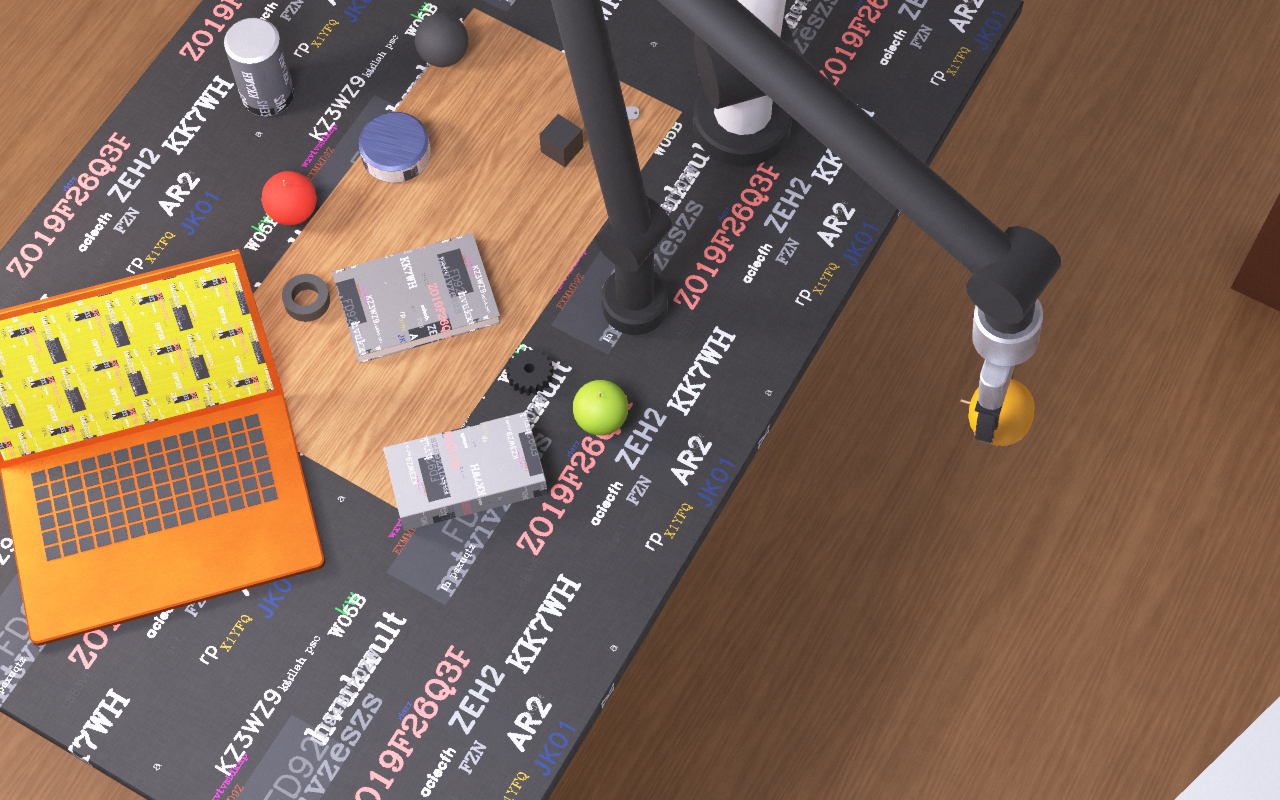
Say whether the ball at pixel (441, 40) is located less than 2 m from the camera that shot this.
no
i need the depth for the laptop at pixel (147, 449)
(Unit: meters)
It's about 2.38 m away.
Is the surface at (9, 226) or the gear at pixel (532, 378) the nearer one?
the gear at pixel (532, 378)
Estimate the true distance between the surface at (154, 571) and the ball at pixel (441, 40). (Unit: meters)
Just about 0.74 m.
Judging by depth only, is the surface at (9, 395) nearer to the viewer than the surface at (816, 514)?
yes
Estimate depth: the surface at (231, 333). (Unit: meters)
Depth: 2.34 m.
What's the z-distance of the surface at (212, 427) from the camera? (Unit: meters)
Approximately 2.39 m.
